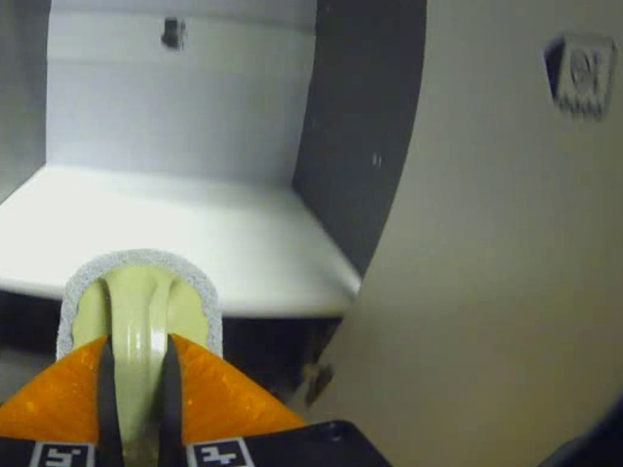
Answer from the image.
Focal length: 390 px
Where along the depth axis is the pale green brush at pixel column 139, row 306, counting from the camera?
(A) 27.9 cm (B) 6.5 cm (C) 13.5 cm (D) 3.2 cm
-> (C)
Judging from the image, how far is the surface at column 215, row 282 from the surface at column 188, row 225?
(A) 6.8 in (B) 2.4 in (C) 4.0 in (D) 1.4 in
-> (C)
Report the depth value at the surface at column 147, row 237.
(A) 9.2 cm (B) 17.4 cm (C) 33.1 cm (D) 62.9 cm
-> (C)
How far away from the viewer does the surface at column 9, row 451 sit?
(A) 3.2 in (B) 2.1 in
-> (B)
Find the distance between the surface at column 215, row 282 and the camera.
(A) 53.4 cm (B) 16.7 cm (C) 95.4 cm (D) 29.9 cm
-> (D)
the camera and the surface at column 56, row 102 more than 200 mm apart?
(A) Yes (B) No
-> (A)
